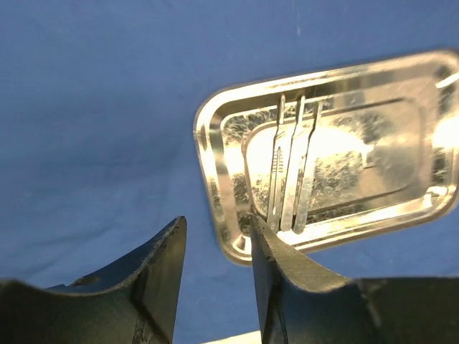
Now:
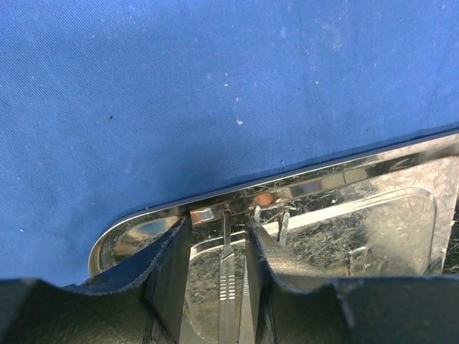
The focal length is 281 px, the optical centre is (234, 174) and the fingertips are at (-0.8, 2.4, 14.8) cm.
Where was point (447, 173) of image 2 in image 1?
[429, 89]
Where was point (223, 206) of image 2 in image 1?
[281, 94]
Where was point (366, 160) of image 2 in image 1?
[378, 67]
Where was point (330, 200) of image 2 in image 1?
[351, 99]
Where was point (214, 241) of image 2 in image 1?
[272, 123]
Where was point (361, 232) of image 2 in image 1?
[371, 129]
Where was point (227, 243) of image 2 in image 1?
[280, 125]
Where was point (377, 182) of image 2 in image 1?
[381, 89]
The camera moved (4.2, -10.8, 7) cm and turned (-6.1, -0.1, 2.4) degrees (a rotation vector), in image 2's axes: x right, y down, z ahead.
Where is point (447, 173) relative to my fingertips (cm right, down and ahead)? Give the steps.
Same point in image 1: (429, 89)
Lens distortion: small
Without the rotation = (429, 89) rotated by (6.1, 0.1, -2.4) degrees = (433, 46)
Parallax in y = 46 - 173 = -127 px
Pixels from centre = 46 - 174 = -128 px
Depth = (focal length * move down - pixels from centre * move ahead) / parallax = (281 * (-10.8) - (-128) * 7) / (-127) = (-3034.8 - (-896)) / (-127) = -2138.8 / (-127) = 16.8 cm
Right of the camera: about 13.0 cm
Down from the camera: about -0.1 cm
From the fingertips = (right, down, depth) - fingertips = (13.0, -0.1, 16.8) - (-0.8, 2.4, 14.8) = (13.8, -2.5, 2.0) cm
Between the fingers? no
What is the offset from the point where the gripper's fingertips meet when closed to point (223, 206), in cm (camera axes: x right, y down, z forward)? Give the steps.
Same point in image 1: (281, 94)
Lens distortion: small
Without the rotation = (281, 94) rotated by (6.1, 0.1, -2.4) degrees = (279, 58)
Parallax in y = 58 - 206 = -148 px
Pixels from centre = 58 - 174 = -116 px
Depth = (focal length * move down - pixels from centre * move ahead) / parallax = (281 * (-10.8) - (-116) * 7) / (-148) = (-3034.8 - (-812)) / (-148) = -2222.8 / (-148) = 15.0 cm
Right of the camera = (x - centre x) * depth / focal length = (223 - 234) * 15.0 / 281 = -0.6 cm
Down from the camera = (y - centre y) * depth / focal length = (206 - 174) * 15.0 / 281 = 1.7 cm
From the fingertips = (right, down, depth) - fingertips = (-0.6, 1.7, 15.0) - (-0.8, 2.4, 14.8) = (0.2, -0.7, 0.2) cm
Between the fingers? maybe
